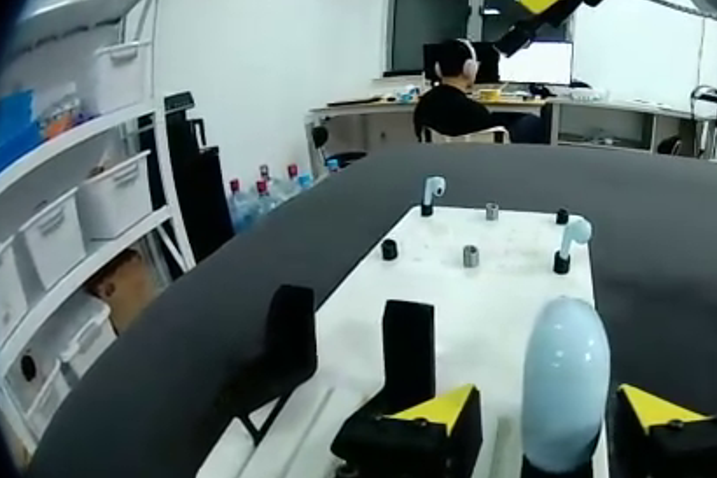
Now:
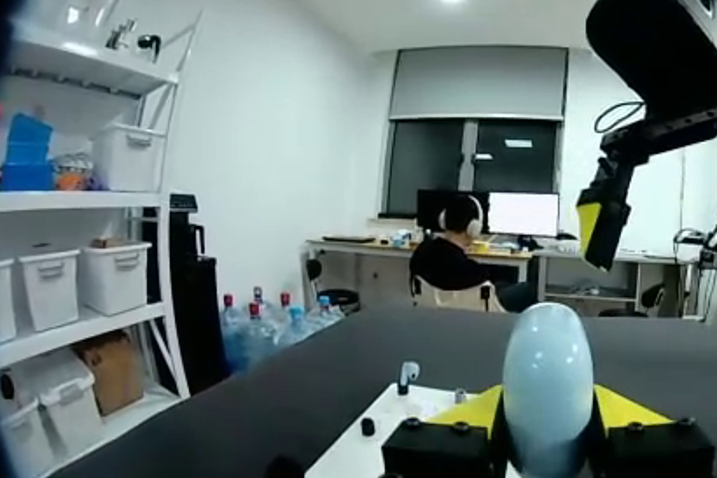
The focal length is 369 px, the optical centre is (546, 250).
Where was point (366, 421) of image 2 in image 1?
[387, 243]
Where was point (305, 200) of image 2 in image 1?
[305, 71]
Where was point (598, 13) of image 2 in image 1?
moved
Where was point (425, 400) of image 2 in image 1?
[452, 220]
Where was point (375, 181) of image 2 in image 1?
[378, 41]
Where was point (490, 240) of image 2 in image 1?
[501, 89]
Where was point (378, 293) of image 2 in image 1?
[387, 149]
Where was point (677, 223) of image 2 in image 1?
[695, 79]
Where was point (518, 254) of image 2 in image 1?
[530, 102]
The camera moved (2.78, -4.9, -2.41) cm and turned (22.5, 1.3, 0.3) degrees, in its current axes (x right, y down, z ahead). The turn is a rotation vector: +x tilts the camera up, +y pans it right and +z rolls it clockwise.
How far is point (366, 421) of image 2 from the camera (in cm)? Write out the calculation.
Same point in image 1: (387, 243)
Lens distortion: too large to triangulate
Estimated depth ~ 24.8 cm
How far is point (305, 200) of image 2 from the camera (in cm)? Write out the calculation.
Same point in image 1: (305, 71)
Lens distortion: too large to triangulate
Estimated depth ~ 226.5 cm
